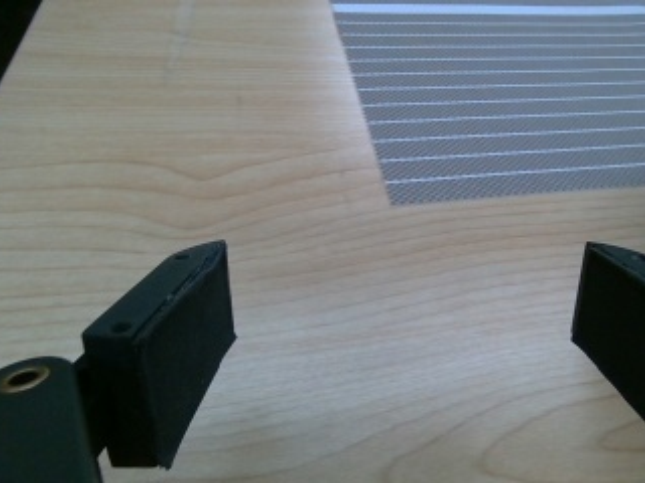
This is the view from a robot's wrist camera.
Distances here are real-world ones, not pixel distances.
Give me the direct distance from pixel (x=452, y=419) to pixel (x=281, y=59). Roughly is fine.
19 centimeters.
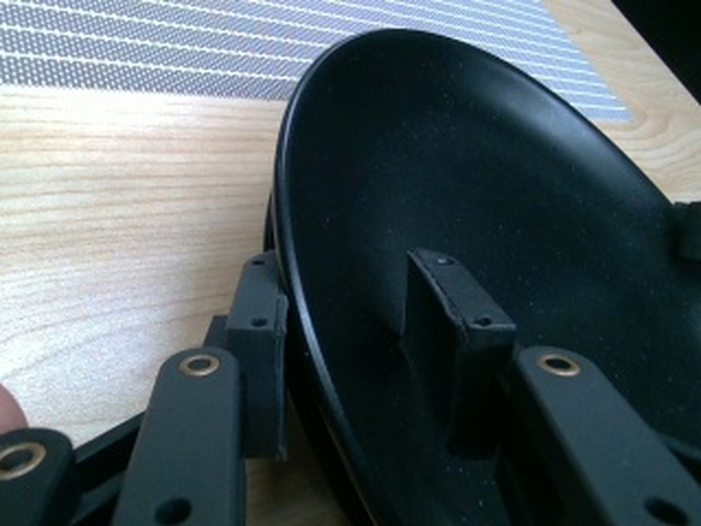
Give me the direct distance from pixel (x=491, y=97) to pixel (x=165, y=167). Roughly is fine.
13 centimeters.
